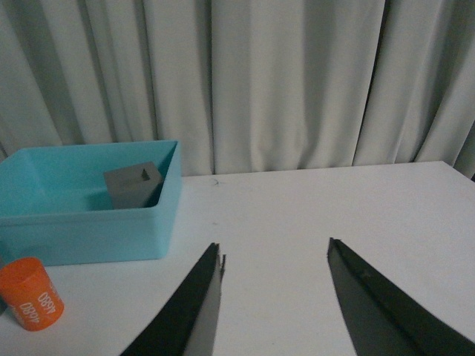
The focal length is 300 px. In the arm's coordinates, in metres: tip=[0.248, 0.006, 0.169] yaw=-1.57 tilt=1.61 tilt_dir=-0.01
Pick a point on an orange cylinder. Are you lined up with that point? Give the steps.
Orange cylinder: pixel (28, 292)
Spot straight below the gripper: below the picture
Offset right in the picture ~ -0.251 m
Offset up in the picture ~ 0.157 m
Picture right, in the arm's axes = (cos(yaw), sin(yaw)) = (cos(-1.57), sin(-1.57)) = (0.001, -1.000)
Picture up, in the arm's axes = (-sin(yaw), cos(yaw)) = (1.000, 0.001)
Move = offset right * picture right + offset up * picture up = -0.251 * (0.001, -1.000) + 0.157 * (1.000, 0.001) = (0.157, 0.251) m
New position = tip + move = (0.248, 0.006) + (0.157, 0.251) = (0.405, 0.257) m
Length of the move = sqrt(0.157**2 + 0.251**2) = 0.296 m
Lined up (within 0.02 m)? 0.296 >= 0.02, so no
